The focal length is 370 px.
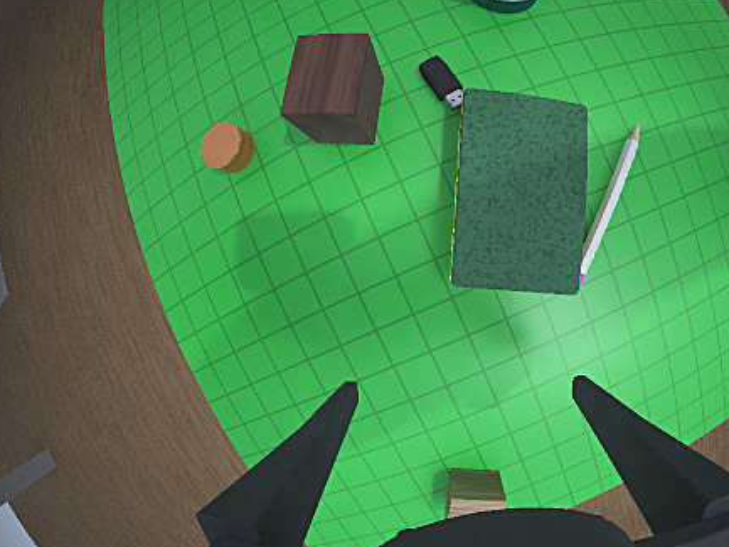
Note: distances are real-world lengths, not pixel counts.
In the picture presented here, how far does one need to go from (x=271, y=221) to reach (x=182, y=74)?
5.70 inches

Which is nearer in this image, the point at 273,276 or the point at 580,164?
the point at 580,164

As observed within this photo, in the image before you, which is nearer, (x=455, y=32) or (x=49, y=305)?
(x=455, y=32)

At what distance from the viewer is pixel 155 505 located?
119.7cm

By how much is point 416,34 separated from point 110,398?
61.63 inches

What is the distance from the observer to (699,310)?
0.17 meters

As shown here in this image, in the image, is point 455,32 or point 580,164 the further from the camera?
point 455,32

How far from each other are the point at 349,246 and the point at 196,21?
226 mm

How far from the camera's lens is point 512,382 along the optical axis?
7.84 inches

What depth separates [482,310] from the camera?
200mm

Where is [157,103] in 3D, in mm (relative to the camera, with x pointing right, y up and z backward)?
(-165, 131, -234)

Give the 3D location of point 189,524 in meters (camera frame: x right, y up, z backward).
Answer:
(-0.791, -1.001, -1.164)

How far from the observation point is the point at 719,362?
165 millimetres

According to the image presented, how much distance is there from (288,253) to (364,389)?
9.5 centimetres

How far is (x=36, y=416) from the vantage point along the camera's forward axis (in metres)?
1.36

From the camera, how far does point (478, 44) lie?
0.611 feet

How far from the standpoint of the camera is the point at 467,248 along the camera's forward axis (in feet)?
0.56
